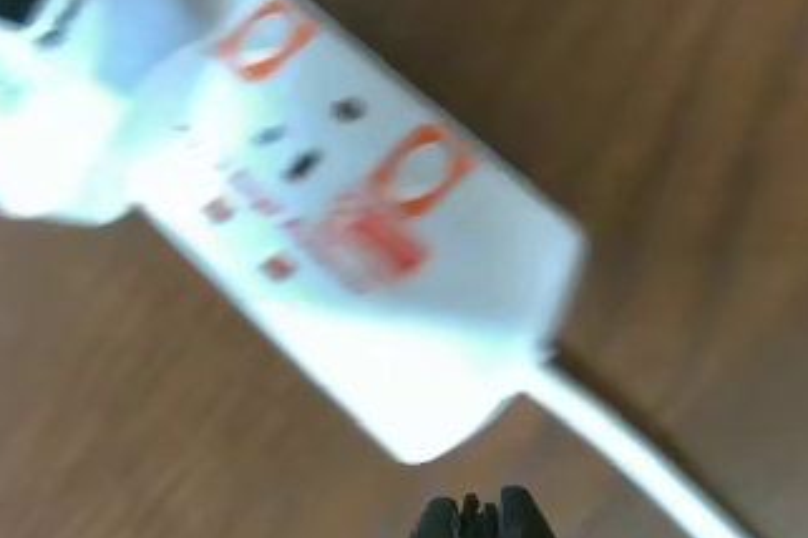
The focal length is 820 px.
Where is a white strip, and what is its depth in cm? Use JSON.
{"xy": [557, 393], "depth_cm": 19.0}
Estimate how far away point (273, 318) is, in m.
0.194
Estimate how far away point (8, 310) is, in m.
0.246
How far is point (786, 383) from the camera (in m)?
0.187
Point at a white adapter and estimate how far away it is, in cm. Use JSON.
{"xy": [185, 99], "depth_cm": 19.9}
